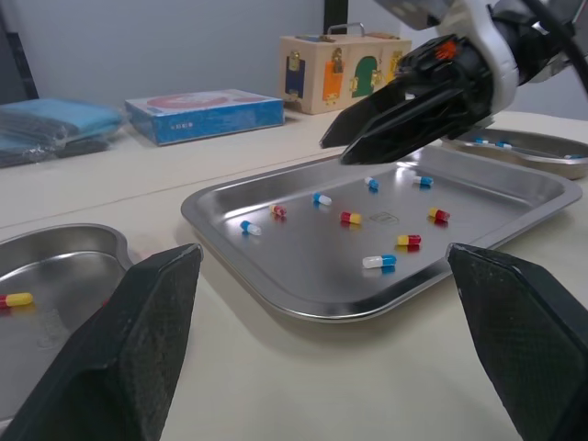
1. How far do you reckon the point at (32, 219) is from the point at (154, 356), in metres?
Somewhere around 0.358 m.
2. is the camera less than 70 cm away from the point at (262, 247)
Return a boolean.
True
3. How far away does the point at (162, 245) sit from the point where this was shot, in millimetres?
Depth: 285 mm.
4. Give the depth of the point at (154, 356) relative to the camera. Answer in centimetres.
I'd estimate 6.8 cm.
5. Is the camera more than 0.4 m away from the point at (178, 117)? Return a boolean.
True
